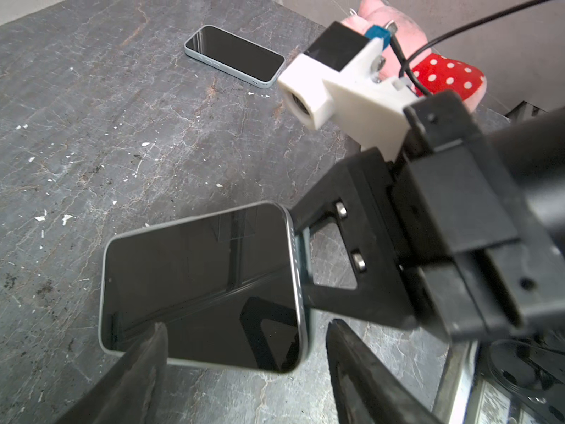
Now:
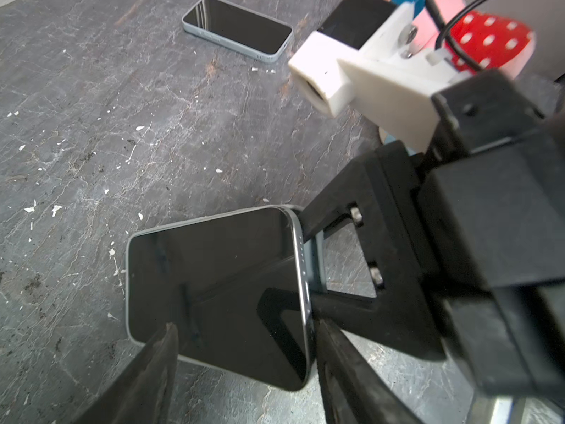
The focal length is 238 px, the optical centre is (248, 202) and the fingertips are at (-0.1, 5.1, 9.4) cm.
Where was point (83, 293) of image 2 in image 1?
[94, 297]
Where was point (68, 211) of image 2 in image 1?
[78, 220]
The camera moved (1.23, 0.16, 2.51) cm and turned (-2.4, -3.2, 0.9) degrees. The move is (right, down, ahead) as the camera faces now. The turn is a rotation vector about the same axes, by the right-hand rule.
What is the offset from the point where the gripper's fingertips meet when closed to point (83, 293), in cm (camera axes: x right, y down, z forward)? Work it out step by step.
Match in image 1: (94, 297)
Lens distortion: small
Without the rotation = (94, 297) rotated by (2.4, 3.2, -0.9) degrees = (116, 285)
Disparity in x = 116 − 83 = 33 px
Pixels from centre = 116 − 248 = -132 px
Depth = (focal length × move right − pixels from centre × move ahead) / disparity = (238 × 1.23 − (-132) × 2.51) / 33 = (292.74 − (-331.32)) / 33 = 624.06 / 33 = 18.9 cm
Right of the camera ≈ -13.0 cm
Down from the camera ≈ 6.8 cm
Offset = (right, down, depth) − fingertips = (-13.0, 6.8, 18.9) − (-0.1, 5.1, 9.4) = (-12.9, 1.7, 9.5) cm
Between the fingers? no
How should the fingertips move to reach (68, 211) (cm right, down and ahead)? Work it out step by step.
Match in image 1: (78, 220)
Lens distortion: small
Without the rotation = (78, 220) rotated by (2.4, 3.2, -0.9) degrees = (98, 212)
Disparity in x = 98 − 68 = 30 px
Pixels from centre = 98 − 248 = -150 px
Depth = (focal length × move right − pixels from centre × move ahead) / disparity = (238 × 1.23 − (-150) × 2.51) / 30 = (292.74 − (-376.5)) / 30 = 669.24 / 30 = 22.3 cm
Right of the camera = (x − centre x) × depth / focal length = (68 − 248) × 22.3 / 238 = -16.9 cm
Down from the camera = (y − centre y) × depth / focal length = (211 − 202) × 22.3 / 238 = 0.8 cm
Offset = (right, down, depth) − fingertips = (-16.9, 0.8, 22.3) − (-0.1, 5.1, 9.4) = (-16.8, -4.3, 12.9) cm
Between the fingers? no
